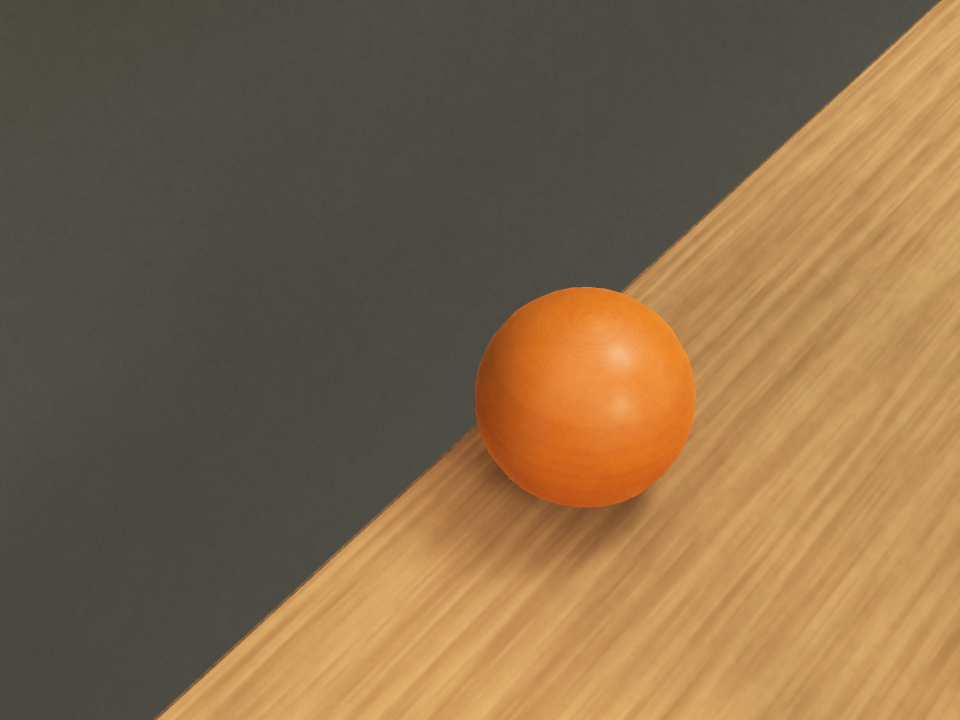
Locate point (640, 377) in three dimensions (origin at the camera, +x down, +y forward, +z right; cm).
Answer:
(0.5, 40.7, 4.5)

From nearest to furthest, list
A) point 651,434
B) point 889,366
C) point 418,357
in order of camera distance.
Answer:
point 651,434, point 889,366, point 418,357

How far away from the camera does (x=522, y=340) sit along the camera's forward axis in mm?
416

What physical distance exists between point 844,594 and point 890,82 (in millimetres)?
275

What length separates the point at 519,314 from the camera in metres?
0.426

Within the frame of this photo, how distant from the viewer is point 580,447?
0.406 metres

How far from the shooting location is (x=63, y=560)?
2.128 feet

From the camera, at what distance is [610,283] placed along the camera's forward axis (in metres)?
1.006

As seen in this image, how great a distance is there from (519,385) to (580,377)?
0.72 inches

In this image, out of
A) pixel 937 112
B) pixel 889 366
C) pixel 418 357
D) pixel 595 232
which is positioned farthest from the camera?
pixel 595 232

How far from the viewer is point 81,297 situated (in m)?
0.577

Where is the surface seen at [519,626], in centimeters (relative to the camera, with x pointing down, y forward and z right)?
(7.7, 41.8, 1.1)

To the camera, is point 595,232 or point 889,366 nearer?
point 889,366

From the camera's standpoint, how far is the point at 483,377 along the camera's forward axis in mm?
425

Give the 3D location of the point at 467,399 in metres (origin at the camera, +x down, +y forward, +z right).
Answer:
(0.025, 0.908, -0.008)

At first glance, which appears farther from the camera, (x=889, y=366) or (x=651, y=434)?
(x=889, y=366)

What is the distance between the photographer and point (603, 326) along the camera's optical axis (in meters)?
0.411

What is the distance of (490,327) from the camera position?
886 millimetres

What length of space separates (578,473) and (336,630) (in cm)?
8.3

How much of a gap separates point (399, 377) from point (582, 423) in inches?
16.74

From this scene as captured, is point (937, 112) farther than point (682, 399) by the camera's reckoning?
Yes

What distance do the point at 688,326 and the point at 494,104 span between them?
0.961ft

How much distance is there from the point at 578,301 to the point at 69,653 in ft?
1.258
